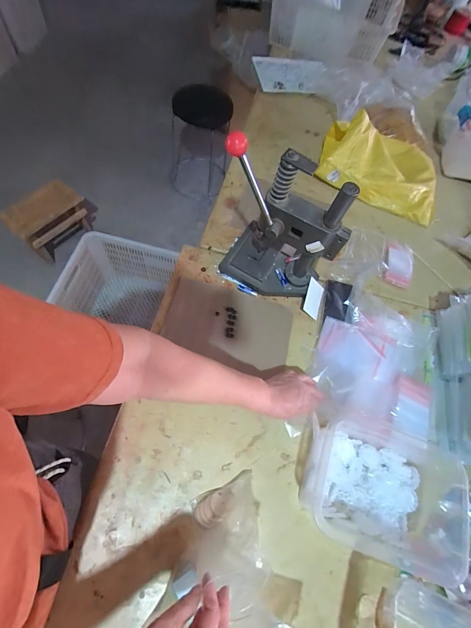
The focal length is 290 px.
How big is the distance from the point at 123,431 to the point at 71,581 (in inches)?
8.67

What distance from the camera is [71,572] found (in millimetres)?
451

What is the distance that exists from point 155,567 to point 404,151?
4.117ft

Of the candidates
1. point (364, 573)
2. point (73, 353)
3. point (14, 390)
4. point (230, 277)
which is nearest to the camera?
point (14, 390)

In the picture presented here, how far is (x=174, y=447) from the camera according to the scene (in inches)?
21.42

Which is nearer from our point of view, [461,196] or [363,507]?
[363,507]

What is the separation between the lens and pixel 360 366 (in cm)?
60.6

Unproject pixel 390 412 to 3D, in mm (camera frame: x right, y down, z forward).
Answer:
(290, 183, 539)

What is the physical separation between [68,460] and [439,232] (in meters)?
1.079

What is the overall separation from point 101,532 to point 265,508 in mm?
280

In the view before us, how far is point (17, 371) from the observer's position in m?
0.207

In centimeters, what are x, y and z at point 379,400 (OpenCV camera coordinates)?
(27.7, 16.7, 55.7)

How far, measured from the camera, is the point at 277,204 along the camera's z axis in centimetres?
54.8

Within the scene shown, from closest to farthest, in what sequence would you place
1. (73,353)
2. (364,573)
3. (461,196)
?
1. (73,353)
2. (364,573)
3. (461,196)

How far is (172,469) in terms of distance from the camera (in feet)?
1.741

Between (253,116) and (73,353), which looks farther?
(253,116)

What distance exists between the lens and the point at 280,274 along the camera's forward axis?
27.58 inches

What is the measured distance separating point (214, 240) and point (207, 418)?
1.441 feet

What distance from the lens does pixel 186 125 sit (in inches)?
73.69

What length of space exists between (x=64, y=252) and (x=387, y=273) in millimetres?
1554

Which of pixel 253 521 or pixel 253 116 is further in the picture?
pixel 253 116

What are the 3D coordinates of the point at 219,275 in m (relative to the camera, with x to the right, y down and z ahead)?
(-0.040, -0.095, 0.715)

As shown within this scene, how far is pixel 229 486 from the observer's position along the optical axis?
0.525 meters
